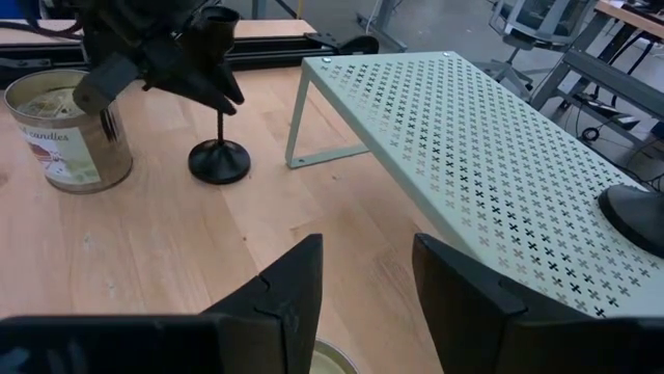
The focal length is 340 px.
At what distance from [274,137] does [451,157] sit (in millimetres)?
248

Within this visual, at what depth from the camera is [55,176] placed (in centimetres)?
30.4

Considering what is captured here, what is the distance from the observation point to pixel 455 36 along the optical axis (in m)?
3.325

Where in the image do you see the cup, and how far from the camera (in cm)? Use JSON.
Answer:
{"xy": [220, 47], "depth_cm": 27.3}

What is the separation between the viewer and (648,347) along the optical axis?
0.035 m

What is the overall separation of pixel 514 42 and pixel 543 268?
2.685 m

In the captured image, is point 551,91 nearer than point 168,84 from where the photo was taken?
No

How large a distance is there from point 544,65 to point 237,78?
3.285 meters

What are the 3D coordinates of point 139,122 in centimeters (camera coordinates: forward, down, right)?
(40.3, -8.1, -23.3)

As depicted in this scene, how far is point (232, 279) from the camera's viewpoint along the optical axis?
29.4 centimetres

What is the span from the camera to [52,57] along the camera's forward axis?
0.425m

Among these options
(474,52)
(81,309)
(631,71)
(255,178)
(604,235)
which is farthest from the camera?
(474,52)

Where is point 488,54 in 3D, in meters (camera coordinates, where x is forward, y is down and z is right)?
(3.162, -1.276, 1.463)

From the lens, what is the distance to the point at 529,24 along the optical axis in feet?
7.367

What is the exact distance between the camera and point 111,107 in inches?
11.65

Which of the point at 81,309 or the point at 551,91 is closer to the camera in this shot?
the point at 81,309

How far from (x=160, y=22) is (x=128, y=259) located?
0.637 feet

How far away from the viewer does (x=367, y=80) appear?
30.9cm
